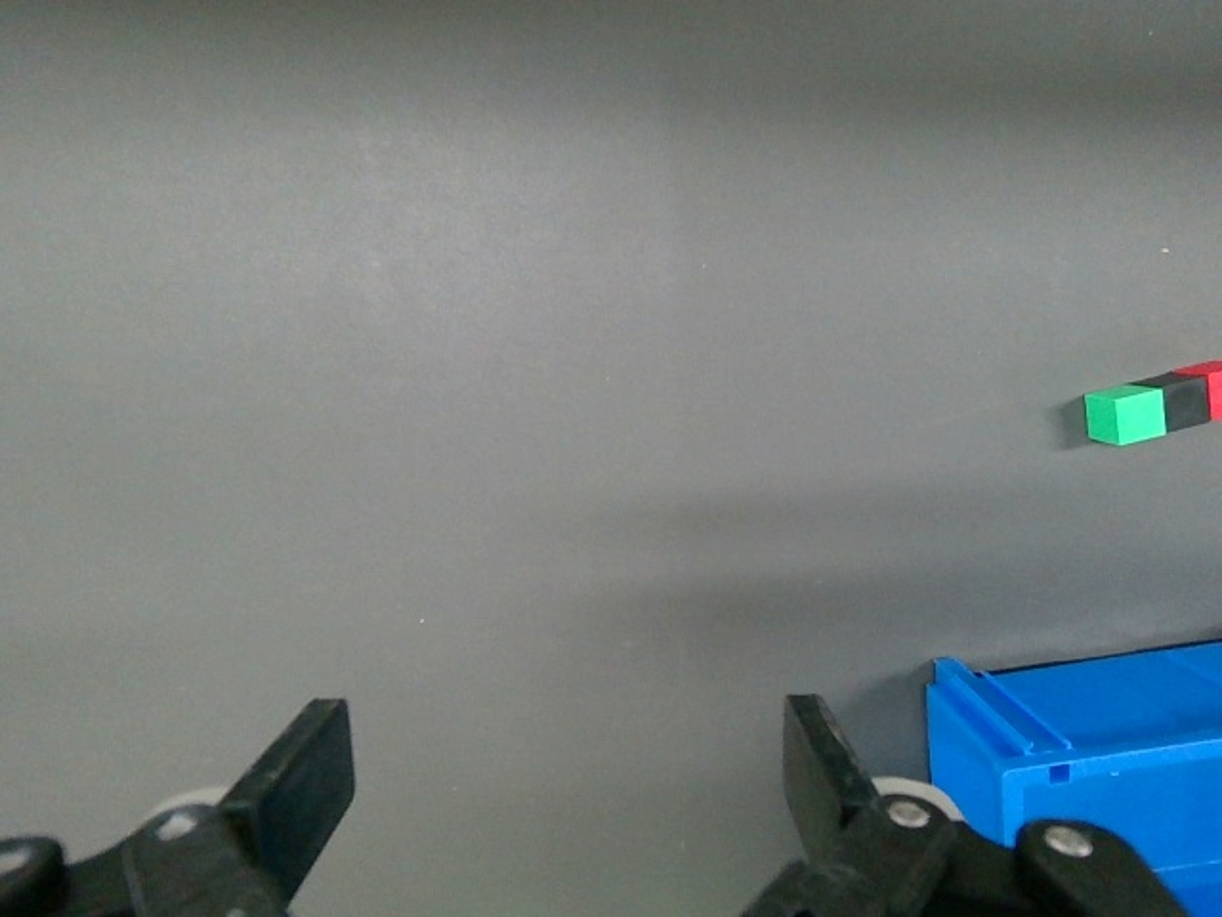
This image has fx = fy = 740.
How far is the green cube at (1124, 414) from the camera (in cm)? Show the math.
Actual size ≈ 4.2 cm
Edges: (1123, 387), (1127, 444)
Size in pixels = √((1127 - 1123)² + (444 - 387)²) = 57 px
Distance = focal length × actual size / size in pixels = 740 × 4.2 / 57 = 54.5 cm
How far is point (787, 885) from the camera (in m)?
0.085
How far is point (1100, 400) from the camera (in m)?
0.545
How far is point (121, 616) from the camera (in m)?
0.558
